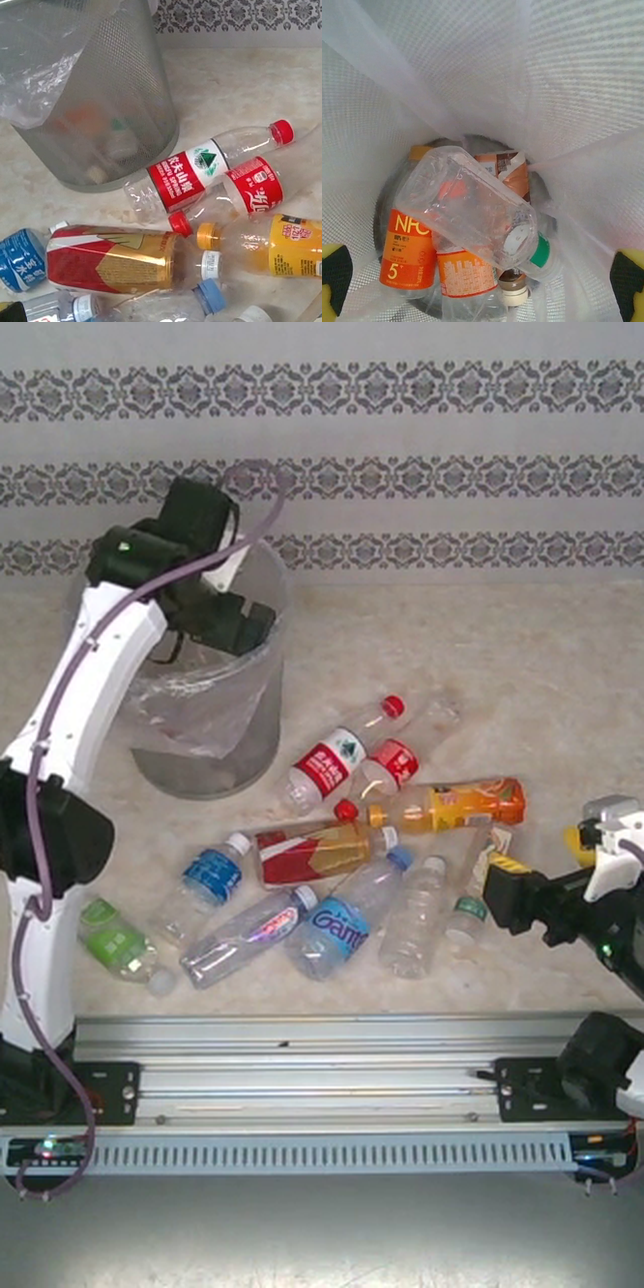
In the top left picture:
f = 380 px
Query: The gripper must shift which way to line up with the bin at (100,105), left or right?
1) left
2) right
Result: 1
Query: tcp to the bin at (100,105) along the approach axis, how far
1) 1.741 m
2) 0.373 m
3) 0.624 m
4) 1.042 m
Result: 2
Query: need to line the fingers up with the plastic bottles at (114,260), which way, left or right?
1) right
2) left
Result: 2
